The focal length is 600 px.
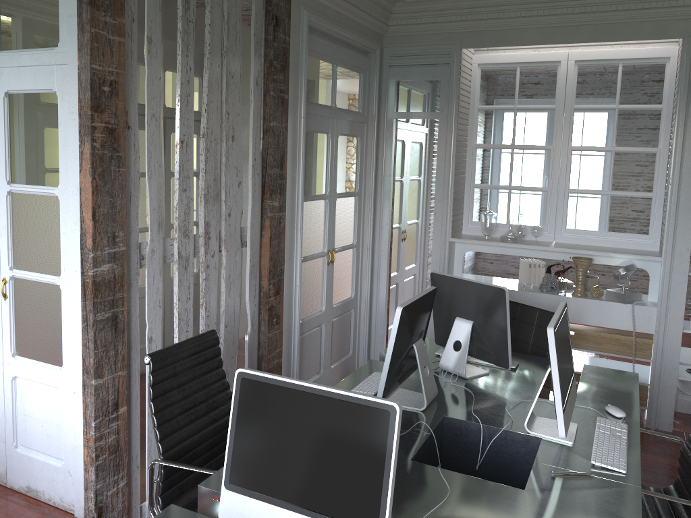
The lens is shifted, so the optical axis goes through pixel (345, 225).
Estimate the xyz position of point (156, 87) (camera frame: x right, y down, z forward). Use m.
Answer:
(-0.84, -0.62, 2.66)

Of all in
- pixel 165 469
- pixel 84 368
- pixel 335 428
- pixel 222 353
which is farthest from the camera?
pixel 222 353

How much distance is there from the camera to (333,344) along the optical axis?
180 inches

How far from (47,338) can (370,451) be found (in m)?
2.14

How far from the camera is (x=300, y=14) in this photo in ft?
11.9

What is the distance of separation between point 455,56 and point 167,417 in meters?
3.38

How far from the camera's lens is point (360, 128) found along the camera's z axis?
4.66m

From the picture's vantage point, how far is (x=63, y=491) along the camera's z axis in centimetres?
298

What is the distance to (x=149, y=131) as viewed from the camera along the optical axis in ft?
8.67

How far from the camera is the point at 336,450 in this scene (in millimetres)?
1502

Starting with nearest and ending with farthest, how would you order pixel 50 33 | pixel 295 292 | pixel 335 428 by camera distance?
pixel 335 428 → pixel 50 33 → pixel 295 292

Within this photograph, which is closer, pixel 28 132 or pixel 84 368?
pixel 84 368

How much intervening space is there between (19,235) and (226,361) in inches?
48.7

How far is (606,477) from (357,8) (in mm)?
3278

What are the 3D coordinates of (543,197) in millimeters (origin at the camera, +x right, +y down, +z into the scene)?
(1562, -223, 4712)

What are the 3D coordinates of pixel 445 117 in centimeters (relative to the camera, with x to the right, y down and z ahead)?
(78, -84, 463)

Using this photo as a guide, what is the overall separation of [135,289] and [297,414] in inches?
53.6

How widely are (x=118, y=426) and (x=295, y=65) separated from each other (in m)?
2.23

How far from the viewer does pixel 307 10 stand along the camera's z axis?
12.1 feet

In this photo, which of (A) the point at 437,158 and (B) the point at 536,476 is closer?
(B) the point at 536,476

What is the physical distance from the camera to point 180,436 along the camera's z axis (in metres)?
2.36

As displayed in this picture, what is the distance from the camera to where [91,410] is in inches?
96.0

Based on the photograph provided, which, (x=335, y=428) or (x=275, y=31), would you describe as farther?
(x=275, y=31)
